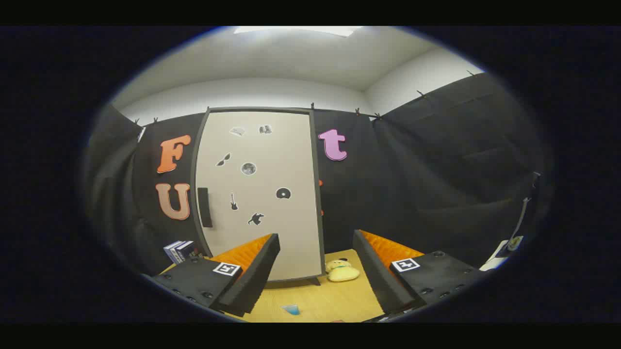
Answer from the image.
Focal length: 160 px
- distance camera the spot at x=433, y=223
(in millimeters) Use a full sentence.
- From the viewpoint of this photo, the spot at x=433, y=223 is 809mm away.
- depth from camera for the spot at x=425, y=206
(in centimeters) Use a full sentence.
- In camera coordinates, the spot at x=425, y=206 has a depth of 89cm.
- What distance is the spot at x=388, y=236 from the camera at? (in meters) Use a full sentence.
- In camera coordinates, the spot at x=388, y=236 has a depth of 1.12m.
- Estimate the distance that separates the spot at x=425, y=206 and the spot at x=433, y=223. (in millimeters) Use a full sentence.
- The direct distance between the spot at x=425, y=206 and the spot at x=433, y=223 works out to 154mm.
